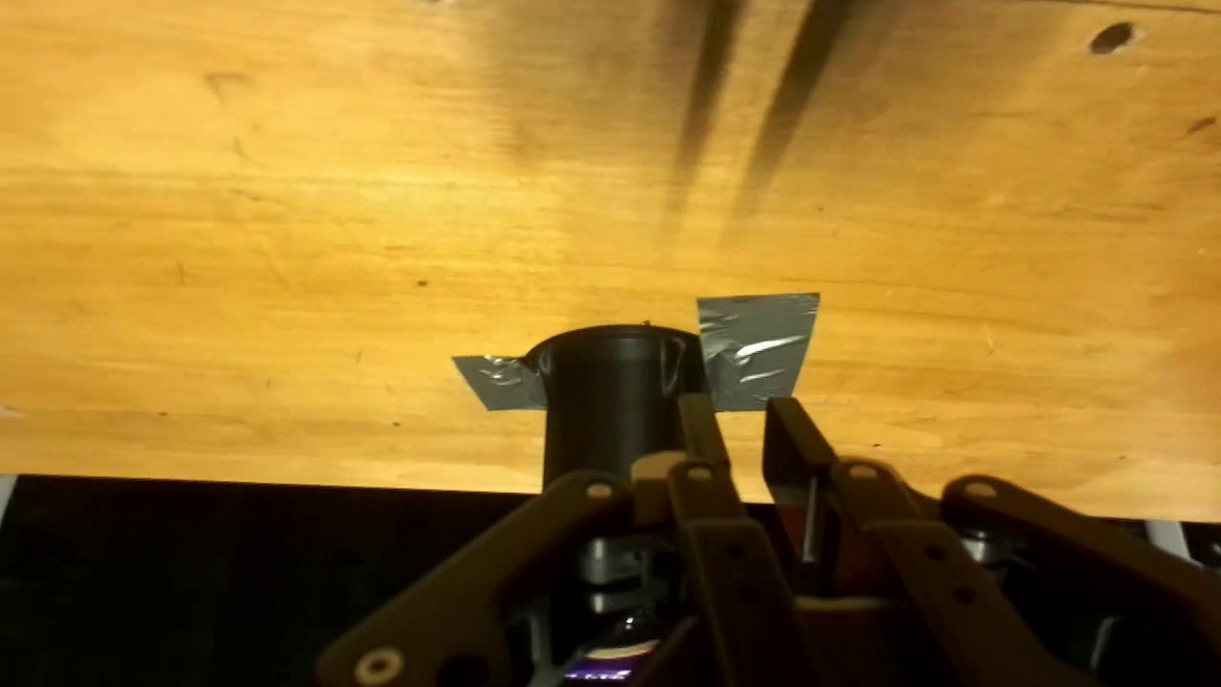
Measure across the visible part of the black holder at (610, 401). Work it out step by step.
True span ≈ 7.6 cm
Opposite edges: (547, 415), (707, 384)
Span in the image = √((707 - 547)² + (415 - 384)²) = 163 px
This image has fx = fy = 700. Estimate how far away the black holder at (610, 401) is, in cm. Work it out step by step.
Distance from the camera = focal length · true span / span in the image = 700 · 7.6 / 163 = 32.6 cm
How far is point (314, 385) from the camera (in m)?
0.369
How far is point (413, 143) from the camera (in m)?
0.206
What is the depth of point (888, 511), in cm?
11.1
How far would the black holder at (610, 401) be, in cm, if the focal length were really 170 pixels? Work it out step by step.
Distance from the camera = focal length · true span / span in the image = 170 · 7.6 / 163 = 7.9 cm
